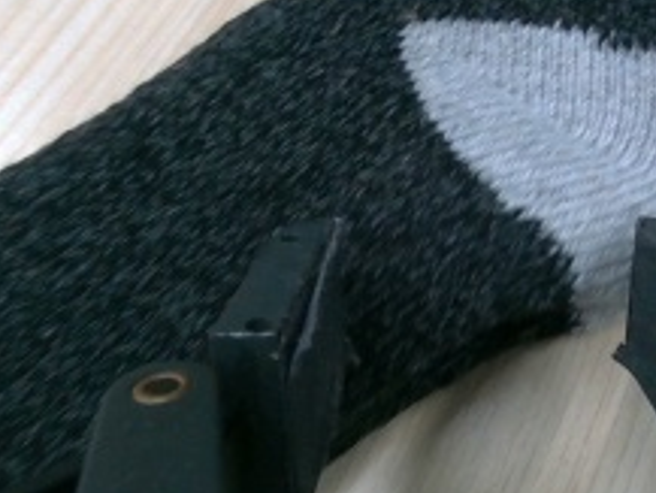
Query: Give the 3D distance separating the spot at [152, 92] and the spot at [482, 325].
Result: 3.4 inches or so.
Query: How far from the camera would you say the spot at [654, 65] is?
Result: Looks like 5.4 inches.
Query: Please compute the straight-line distance between the spot at [654, 65] and the spot at [421, 482].
Result: About 4.0 inches apart.
Query: Could you check if the spot at [152, 92] is closer to the camera than 9 inches? Answer yes or no.
Result: Yes.
